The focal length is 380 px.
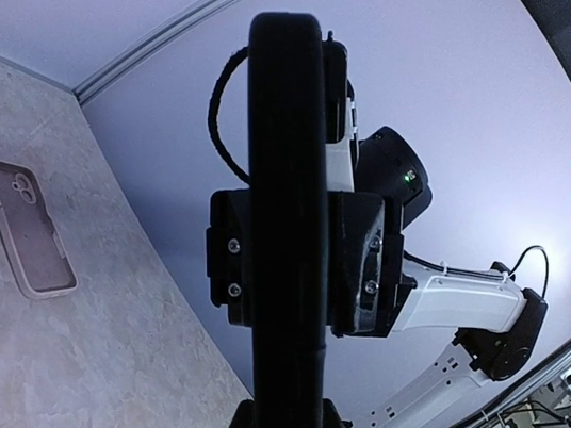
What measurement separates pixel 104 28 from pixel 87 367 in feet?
1.764

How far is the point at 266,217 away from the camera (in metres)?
0.053

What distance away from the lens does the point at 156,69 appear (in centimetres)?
67.8

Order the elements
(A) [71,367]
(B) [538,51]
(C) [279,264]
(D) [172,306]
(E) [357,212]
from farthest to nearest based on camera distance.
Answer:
(B) [538,51] → (D) [172,306] → (A) [71,367] → (E) [357,212] → (C) [279,264]

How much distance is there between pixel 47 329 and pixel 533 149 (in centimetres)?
84.8

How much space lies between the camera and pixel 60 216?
38.6 centimetres

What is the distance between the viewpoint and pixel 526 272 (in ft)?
2.174

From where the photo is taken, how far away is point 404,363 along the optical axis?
26.87 inches

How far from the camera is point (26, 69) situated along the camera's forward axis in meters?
0.477

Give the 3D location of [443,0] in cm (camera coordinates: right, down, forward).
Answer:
(33.0, -44.9, 65.4)

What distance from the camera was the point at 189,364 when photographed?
48.0cm

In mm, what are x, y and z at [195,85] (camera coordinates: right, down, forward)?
(-170, -245, 675)

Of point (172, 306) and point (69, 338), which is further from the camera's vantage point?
point (172, 306)

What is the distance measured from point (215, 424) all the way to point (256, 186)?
1.596ft

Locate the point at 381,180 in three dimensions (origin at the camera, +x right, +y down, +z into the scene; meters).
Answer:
(0.068, -0.024, 0.259)

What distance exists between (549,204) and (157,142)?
804 millimetres

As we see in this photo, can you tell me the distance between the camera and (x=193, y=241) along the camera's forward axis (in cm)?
68.1

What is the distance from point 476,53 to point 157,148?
665mm

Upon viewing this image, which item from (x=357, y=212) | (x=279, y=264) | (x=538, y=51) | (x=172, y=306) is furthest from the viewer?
(x=538, y=51)

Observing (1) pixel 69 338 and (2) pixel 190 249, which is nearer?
(1) pixel 69 338

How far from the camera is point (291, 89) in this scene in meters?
0.053

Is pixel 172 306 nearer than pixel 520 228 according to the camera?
Yes

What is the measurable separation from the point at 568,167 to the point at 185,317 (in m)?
0.819
